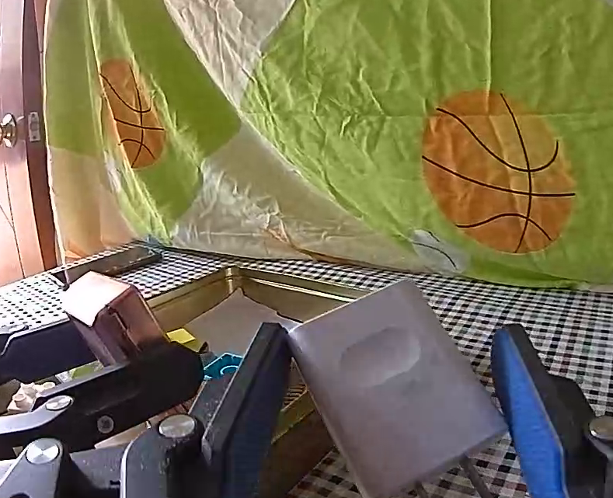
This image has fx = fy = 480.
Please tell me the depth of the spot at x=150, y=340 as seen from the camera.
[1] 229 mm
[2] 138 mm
[2] 138 mm
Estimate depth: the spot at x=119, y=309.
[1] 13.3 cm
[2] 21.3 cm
[1] 13.3 cm
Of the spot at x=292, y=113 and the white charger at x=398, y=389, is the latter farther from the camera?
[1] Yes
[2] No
[2] No
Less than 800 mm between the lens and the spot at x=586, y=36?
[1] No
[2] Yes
[2] Yes
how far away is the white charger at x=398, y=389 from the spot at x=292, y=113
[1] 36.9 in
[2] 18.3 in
[2] 18.3 in
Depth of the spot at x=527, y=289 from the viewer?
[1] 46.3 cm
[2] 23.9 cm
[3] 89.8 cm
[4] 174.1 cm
[1] 46.3 cm
